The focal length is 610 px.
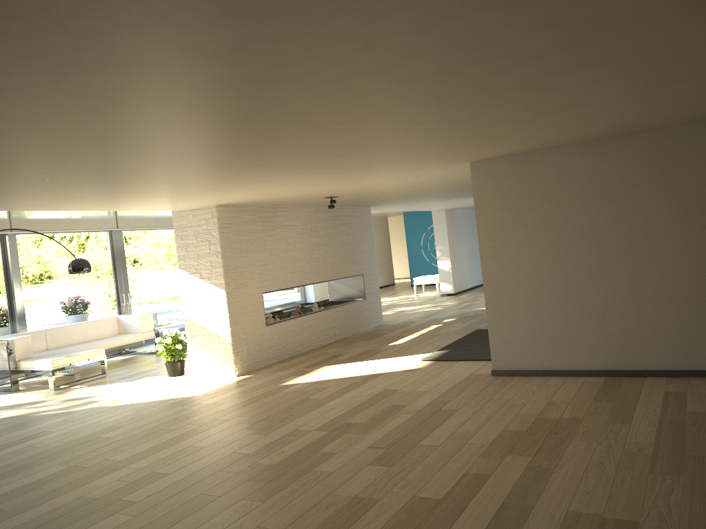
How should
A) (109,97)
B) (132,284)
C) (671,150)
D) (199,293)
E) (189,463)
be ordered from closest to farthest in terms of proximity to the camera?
(109,97)
(189,463)
(671,150)
(199,293)
(132,284)

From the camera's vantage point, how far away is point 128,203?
579cm

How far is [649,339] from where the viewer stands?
16.1 ft

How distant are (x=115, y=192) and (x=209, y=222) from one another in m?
2.02

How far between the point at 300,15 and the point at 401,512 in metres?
2.30

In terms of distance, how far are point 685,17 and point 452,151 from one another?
8.65ft

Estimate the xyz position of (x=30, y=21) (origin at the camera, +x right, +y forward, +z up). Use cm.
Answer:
(-82, 156, 60)

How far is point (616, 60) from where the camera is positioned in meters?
2.59

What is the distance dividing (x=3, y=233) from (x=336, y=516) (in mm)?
7830

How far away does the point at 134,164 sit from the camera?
148 inches

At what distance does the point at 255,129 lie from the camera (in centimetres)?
314

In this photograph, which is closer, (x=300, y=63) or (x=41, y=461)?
(x=300, y=63)

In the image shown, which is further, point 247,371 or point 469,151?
point 247,371

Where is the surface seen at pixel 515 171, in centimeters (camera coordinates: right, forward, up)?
(141, 532, 75)

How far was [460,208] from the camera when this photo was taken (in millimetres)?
14101

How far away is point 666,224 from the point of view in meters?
4.78

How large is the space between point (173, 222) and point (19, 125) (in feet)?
15.4

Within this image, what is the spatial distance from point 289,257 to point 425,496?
519 centimetres

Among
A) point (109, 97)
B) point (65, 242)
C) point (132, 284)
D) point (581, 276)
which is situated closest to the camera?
point (109, 97)

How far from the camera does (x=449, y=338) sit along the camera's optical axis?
7.89 m

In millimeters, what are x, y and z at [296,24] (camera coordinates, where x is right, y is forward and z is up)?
(-164, 1782, 677)

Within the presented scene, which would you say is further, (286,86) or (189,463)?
(189,463)

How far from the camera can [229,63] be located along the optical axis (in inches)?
81.0
